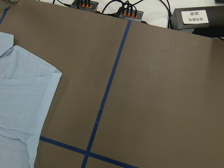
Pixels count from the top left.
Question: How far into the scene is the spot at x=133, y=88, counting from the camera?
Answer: The spot at x=133, y=88 sits 479 mm from the camera.

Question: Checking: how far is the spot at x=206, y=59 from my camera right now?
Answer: The estimated depth of the spot at x=206, y=59 from the camera is 496 mm.

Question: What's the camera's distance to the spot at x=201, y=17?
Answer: Along the camera's viewing axis, the spot at x=201, y=17 is 575 mm out.

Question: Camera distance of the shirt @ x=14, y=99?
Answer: The depth of the shirt @ x=14, y=99 is 480 mm.

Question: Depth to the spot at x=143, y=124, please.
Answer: The spot at x=143, y=124 is at a depth of 451 mm.

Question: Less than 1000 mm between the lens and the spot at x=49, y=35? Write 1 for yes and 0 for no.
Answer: 1

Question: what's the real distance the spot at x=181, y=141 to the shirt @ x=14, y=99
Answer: The distance from the spot at x=181, y=141 to the shirt @ x=14, y=99 is 456 mm.

